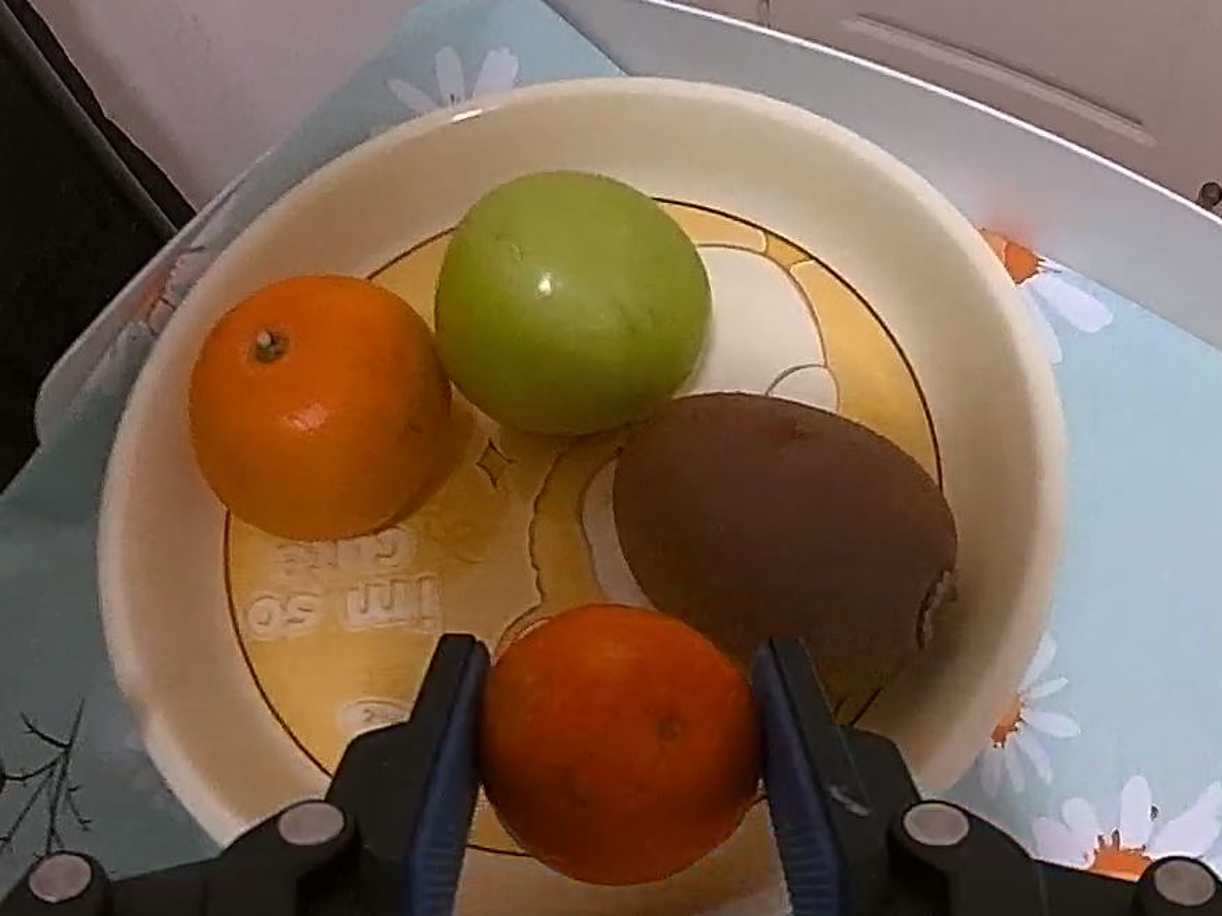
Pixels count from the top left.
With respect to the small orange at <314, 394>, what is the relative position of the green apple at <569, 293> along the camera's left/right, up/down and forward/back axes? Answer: 0.048 m right, 0.018 m up and 0.000 m forward.
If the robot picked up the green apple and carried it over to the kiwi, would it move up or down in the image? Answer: Down.
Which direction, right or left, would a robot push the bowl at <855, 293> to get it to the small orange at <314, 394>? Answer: Left.
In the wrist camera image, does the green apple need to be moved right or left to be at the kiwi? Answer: Right.
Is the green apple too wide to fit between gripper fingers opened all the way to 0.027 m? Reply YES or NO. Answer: YES.
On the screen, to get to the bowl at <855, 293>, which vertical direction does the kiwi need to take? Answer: Up.
